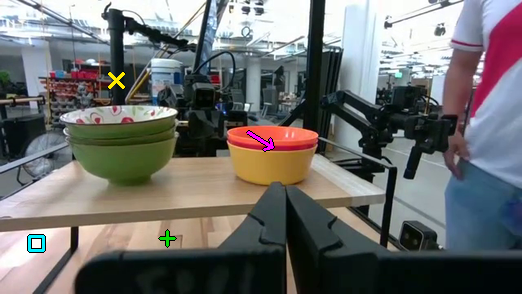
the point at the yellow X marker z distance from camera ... 100.0 cm
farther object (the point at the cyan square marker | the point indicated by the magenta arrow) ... The point at the cyan square marker
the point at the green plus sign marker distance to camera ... 45.5 cm
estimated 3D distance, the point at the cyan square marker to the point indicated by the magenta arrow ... 41.6 cm
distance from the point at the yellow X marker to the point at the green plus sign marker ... 79.0 cm
